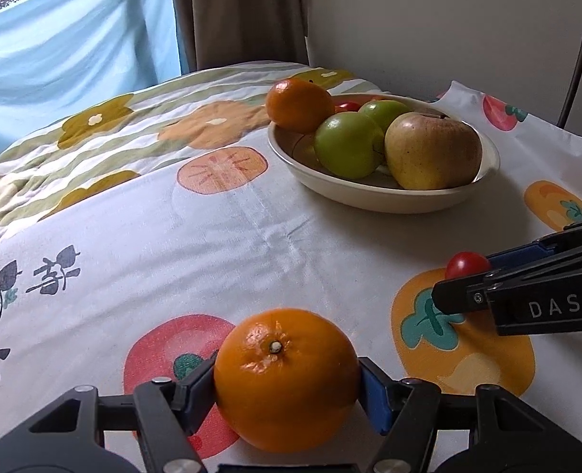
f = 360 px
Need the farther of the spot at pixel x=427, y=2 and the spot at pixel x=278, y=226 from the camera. Of the spot at pixel x=427, y=2 and the spot at pixel x=278, y=226, the one farther from the camera is the spot at pixel x=427, y=2.
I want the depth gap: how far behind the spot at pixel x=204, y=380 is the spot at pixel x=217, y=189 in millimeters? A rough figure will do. In this image, the spot at pixel x=217, y=189 is behind the spot at pixel x=204, y=380 by roughly 181 millimetres.
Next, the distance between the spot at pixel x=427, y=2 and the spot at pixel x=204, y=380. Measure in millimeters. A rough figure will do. The spot at pixel x=204, y=380 lies at a distance from the spot at pixel x=427, y=2 of about 1127 millimetres.
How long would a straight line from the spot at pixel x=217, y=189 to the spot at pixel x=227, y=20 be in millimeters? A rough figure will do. A straight line from the spot at pixel x=217, y=189 to the spot at pixel x=227, y=20 would be 1316 millimetres long.
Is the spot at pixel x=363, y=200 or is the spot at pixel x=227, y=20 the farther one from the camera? Of the two, the spot at pixel x=363, y=200 and the spot at pixel x=227, y=20, the farther is the spot at pixel x=227, y=20.
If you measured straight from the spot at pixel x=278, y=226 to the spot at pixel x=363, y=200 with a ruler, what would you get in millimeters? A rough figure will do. The straight-line distance between the spot at pixel x=278, y=226 and the spot at pixel x=363, y=200 is 63 millimetres.
